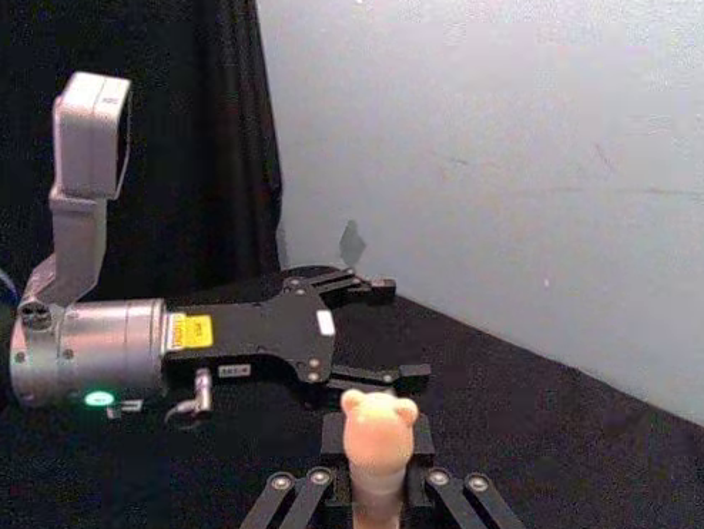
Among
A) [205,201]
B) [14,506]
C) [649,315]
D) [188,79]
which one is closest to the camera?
[14,506]

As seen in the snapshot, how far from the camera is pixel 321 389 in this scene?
305 mm

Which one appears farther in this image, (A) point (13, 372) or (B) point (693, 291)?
(B) point (693, 291)

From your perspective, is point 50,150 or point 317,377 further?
point 50,150

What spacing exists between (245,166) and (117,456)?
562mm

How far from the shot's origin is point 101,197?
0.781ft

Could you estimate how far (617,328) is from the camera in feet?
1.614

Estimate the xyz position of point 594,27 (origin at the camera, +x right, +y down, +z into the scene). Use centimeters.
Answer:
(19.5, -19.0, 44.5)

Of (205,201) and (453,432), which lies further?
(205,201)

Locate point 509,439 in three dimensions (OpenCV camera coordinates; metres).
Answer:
(0.122, 0.136, 0.439)

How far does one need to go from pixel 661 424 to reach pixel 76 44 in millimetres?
835

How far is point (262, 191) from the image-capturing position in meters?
0.932

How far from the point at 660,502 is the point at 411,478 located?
31.1 centimetres

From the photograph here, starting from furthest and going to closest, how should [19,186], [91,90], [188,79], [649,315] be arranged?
[188,79]
[19,186]
[649,315]
[91,90]

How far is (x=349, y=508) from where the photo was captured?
131mm

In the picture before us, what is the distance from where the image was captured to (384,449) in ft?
0.438

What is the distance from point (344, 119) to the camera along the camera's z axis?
0.759m

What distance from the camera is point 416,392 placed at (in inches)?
12.90

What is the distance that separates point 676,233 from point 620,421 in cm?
15.4

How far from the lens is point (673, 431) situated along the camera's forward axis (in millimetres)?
430

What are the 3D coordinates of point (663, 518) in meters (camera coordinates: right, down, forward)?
(0.195, 0.159, 0.353)

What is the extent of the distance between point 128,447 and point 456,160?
421mm

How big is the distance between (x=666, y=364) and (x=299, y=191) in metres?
0.596
